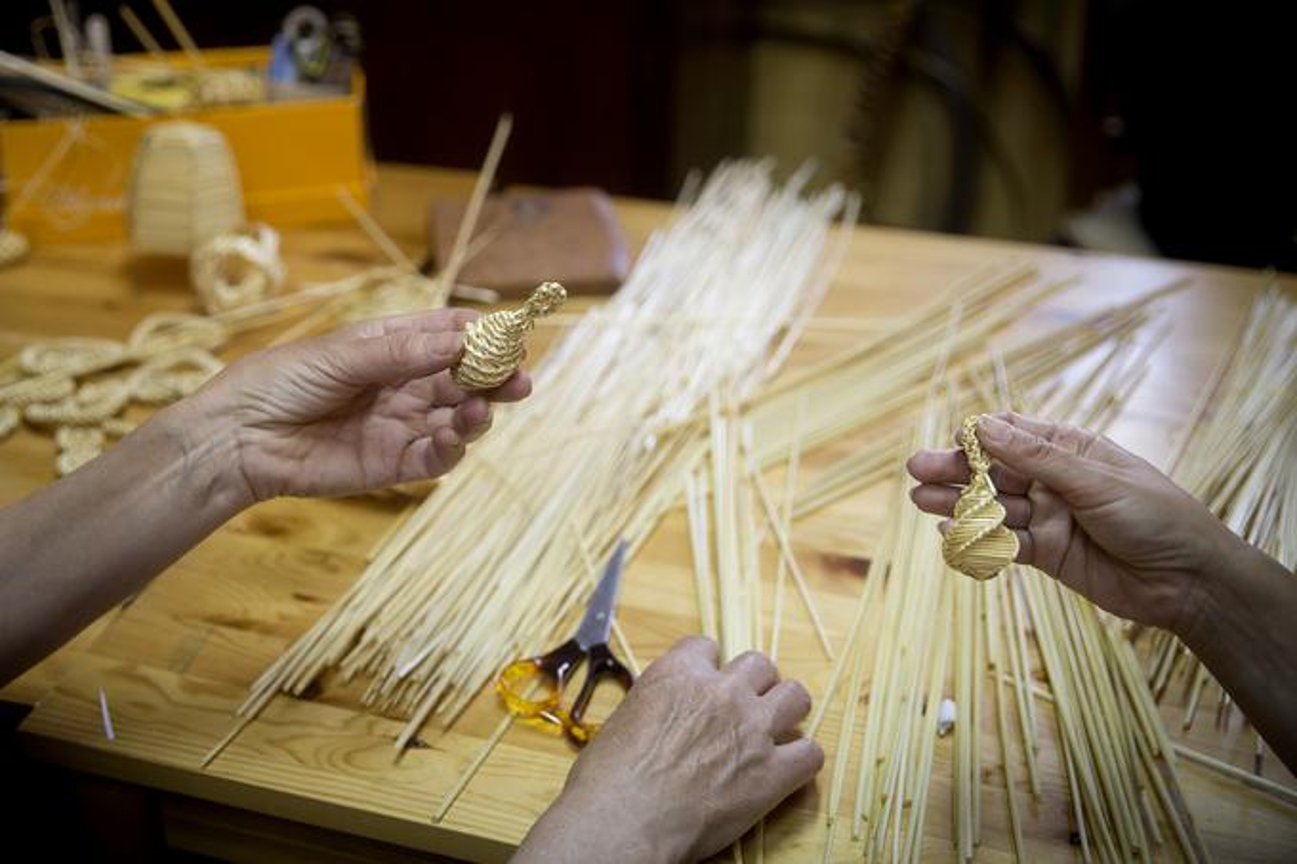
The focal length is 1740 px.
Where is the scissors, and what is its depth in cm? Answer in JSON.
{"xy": [569, 662], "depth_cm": 88.8}
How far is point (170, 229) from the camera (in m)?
1.243
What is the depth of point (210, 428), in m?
0.910
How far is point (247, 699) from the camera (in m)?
0.884
